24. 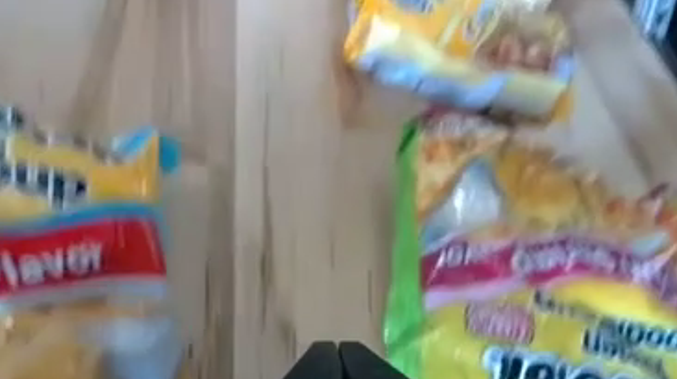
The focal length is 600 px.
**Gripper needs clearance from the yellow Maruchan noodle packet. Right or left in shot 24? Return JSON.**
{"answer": "left"}

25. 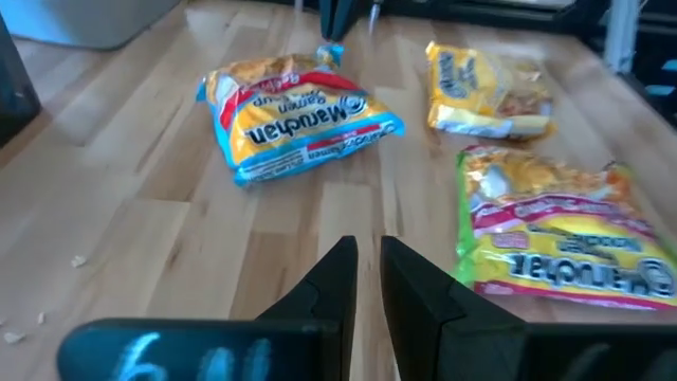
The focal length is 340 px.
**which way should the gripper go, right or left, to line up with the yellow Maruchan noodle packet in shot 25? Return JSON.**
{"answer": "right"}

